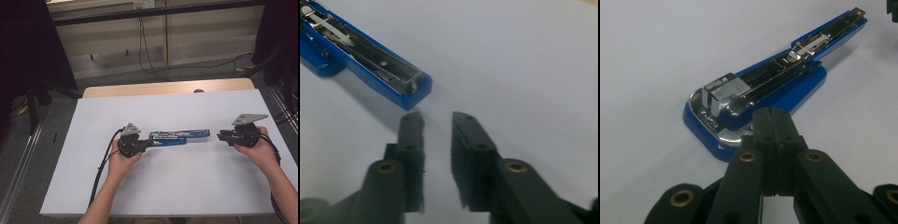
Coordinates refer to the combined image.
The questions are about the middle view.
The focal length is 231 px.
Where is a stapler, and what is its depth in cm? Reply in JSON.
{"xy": [351, 49], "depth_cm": 15.7}
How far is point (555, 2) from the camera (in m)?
0.24
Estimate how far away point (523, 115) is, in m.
0.17
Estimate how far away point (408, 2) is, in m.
0.24
